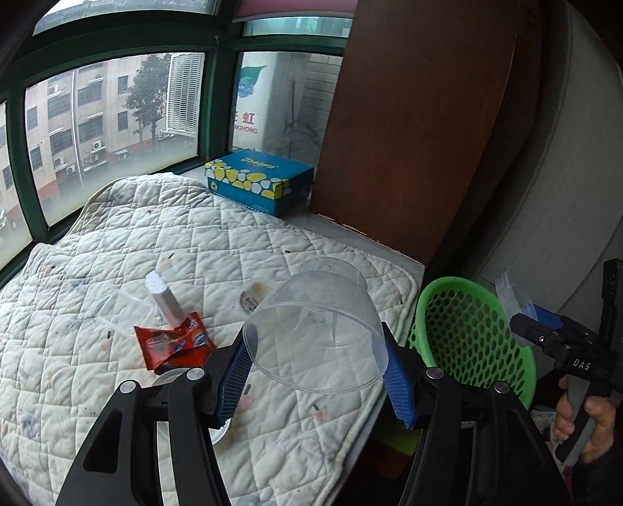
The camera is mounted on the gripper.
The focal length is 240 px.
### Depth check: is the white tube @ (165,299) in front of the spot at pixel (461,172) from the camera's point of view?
Yes

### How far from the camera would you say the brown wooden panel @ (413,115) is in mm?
Around 356 millimetres

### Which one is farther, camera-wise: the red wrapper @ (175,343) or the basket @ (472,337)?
The basket

